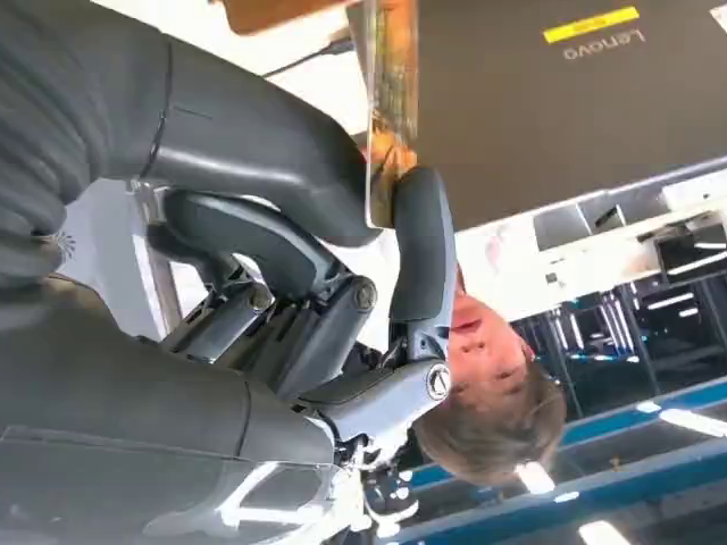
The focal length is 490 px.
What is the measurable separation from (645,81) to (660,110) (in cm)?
2.8

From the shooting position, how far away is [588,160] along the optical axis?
318 millimetres

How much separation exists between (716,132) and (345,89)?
379mm

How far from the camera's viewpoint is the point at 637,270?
2698 mm

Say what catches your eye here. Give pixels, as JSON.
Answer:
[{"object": "card", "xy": [389, 109]}]

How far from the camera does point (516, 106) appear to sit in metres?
0.348

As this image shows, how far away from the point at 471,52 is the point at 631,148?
143 millimetres

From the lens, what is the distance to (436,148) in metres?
0.347

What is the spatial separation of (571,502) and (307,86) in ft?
11.641

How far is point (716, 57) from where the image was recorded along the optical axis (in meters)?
0.328

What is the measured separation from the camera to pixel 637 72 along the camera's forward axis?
0.337 metres

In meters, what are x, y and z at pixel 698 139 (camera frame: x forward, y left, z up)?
(0.306, -0.221, 0.089)

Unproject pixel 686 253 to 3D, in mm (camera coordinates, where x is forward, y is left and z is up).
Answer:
(2611, -1821, 106)

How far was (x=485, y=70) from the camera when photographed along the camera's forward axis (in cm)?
36.7

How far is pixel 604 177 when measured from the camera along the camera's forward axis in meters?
0.310
